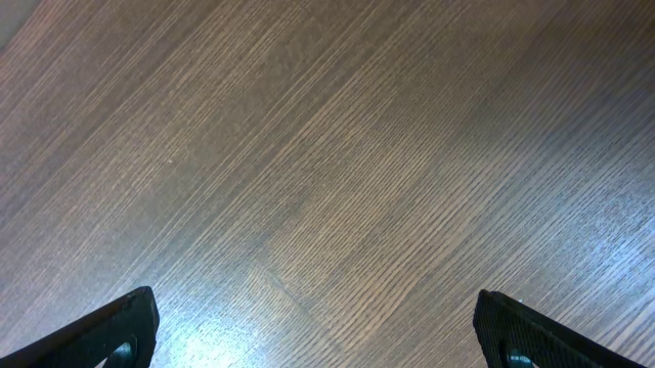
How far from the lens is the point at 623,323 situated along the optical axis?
225mm

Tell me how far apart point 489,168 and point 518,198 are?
0.030 m

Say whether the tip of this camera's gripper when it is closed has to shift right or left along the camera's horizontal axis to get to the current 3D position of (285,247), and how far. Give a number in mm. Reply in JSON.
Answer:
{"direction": "left", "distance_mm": 30}

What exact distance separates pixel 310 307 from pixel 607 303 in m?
0.207

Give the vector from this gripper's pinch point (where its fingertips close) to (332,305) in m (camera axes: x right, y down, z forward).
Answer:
(0.006, 0.056, 0.151)

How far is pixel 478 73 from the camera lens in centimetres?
24.6

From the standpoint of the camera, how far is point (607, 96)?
9.27 inches

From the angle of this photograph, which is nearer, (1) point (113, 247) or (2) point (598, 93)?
(2) point (598, 93)

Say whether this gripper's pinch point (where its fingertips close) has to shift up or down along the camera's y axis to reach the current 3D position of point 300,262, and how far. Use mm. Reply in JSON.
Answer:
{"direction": "down", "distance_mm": 25}

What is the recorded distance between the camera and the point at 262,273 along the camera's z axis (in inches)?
9.96

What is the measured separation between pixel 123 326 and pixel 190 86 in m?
0.230

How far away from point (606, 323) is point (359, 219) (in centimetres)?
18.3

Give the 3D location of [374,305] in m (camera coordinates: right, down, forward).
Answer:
(0.036, 0.090, 0.243)

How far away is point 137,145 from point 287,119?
0.126 metres

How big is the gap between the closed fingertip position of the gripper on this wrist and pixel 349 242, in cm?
15.4

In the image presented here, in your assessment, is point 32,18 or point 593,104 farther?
point 32,18

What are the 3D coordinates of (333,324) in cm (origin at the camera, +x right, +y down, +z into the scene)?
(0.6, 10.5, 24.5)

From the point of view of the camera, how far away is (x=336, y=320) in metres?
0.245

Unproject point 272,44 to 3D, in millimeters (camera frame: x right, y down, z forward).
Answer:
(-41, -110, 263)

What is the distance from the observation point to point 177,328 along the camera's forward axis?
0.257 metres

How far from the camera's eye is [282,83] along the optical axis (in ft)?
0.855

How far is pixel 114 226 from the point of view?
26.8 centimetres

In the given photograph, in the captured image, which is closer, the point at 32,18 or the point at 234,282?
the point at 234,282

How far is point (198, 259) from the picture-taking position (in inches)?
10.19

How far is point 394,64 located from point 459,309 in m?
0.186
